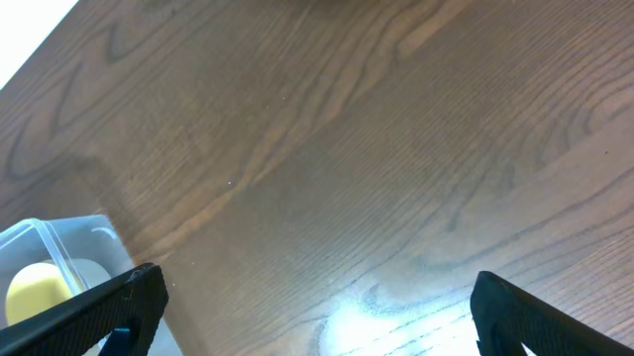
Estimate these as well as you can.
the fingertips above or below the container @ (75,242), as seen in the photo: Below.
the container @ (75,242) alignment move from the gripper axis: Left: 28.8 centimetres, then down: 16.0 centimetres.
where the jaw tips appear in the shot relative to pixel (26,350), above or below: Above.
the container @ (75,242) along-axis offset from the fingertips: 24.1 centimetres.
